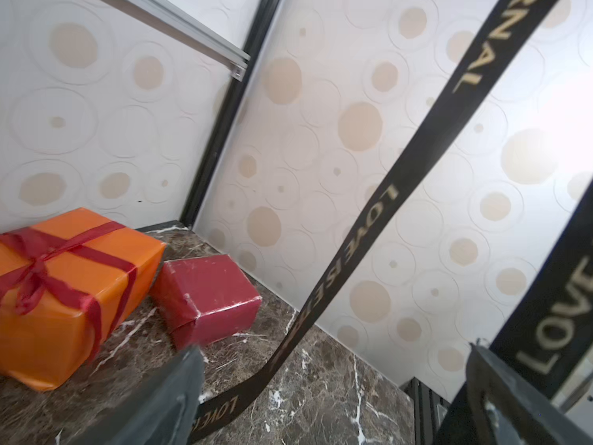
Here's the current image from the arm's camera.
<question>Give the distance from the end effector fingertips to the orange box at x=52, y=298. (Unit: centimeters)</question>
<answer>36.3 cm.</answer>
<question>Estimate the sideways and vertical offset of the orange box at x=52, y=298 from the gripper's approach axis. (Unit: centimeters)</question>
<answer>Left: 30.5 cm / down: 12.4 cm.</answer>
